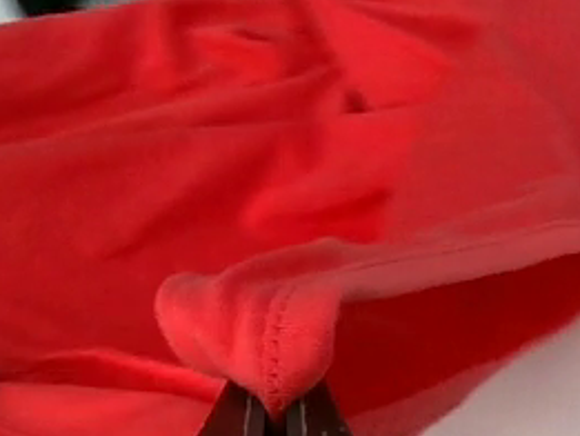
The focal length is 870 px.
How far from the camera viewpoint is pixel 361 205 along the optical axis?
37.1 centimetres

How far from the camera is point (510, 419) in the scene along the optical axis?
367mm

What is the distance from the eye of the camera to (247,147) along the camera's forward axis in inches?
14.05

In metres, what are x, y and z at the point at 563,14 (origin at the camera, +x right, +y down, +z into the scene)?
(0.129, -0.095, 0.418)

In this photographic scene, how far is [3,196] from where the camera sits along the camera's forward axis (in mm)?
294

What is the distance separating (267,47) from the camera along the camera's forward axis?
1.302 feet

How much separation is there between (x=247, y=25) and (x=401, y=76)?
73mm

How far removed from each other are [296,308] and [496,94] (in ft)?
0.86

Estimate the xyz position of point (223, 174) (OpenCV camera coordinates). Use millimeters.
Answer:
(-27, -17, 349)

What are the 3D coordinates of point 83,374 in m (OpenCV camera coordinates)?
(-0.065, 0.049, 0.269)

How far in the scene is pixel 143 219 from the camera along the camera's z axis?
0.32m

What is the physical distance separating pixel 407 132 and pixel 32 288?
0.17 metres

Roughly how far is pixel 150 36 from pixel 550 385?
225 millimetres

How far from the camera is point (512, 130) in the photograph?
0.35 m

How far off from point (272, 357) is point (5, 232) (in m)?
0.19

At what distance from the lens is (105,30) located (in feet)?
1.16

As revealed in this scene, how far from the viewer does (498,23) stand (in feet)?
1.31

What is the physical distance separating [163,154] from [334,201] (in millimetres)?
77
